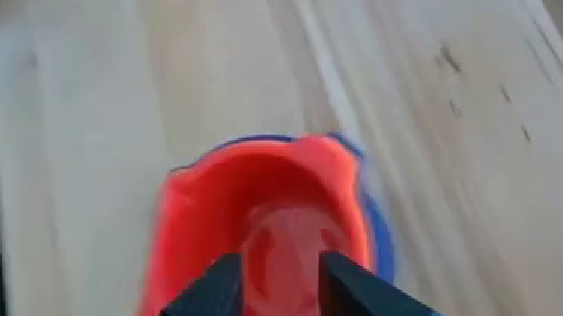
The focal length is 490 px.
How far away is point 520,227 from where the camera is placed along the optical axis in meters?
0.181

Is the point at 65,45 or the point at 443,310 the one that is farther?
the point at 65,45

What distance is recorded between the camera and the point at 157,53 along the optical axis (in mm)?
273

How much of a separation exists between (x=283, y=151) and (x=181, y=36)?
0.138 m

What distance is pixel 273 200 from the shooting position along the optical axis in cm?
18.9

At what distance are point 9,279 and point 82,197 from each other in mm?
76

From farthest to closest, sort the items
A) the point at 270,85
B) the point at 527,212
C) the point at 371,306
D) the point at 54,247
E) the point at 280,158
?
the point at 54,247
the point at 270,85
the point at 527,212
the point at 280,158
the point at 371,306

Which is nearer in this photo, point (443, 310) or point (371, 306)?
point (371, 306)

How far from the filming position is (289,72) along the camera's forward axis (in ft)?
0.770

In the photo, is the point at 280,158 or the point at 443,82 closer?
the point at 280,158

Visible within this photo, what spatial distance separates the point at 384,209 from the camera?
202 millimetres

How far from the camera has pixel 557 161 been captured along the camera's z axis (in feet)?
0.595

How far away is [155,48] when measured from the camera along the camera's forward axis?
0.274 m

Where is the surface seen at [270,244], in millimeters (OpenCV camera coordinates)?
(-5, 35, 193)

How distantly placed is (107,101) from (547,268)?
233 millimetres

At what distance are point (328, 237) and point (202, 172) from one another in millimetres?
55

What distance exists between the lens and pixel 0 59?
0.336 metres

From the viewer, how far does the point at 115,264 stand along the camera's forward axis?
254 mm

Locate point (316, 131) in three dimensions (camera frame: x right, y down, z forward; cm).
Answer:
(1.5, -1.1, 22.2)

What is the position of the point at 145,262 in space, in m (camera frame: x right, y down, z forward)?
(-0.071, 0.054, 0.246)

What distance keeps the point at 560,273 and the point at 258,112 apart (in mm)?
139

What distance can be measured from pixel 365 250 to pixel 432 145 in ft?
0.247

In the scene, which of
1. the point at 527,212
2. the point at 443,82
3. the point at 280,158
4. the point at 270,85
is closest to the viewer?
the point at 280,158
